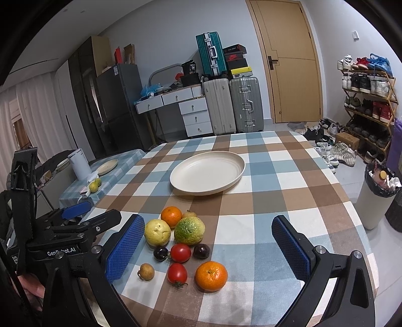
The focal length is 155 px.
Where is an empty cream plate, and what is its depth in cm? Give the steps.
Pixel: (207, 172)
Endpoints: (170, 182), (245, 165)
Apparent span = √((245 − 170)² + (182 − 165)²) = 77 px
Real span ≈ 19.8 cm
Depth = focal length × real span ÷ apparent span = 155 × 19.8 ÷ 77 = 39.9 cm
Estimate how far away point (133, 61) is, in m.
1.89
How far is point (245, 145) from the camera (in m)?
0.55
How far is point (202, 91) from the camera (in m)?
1.75
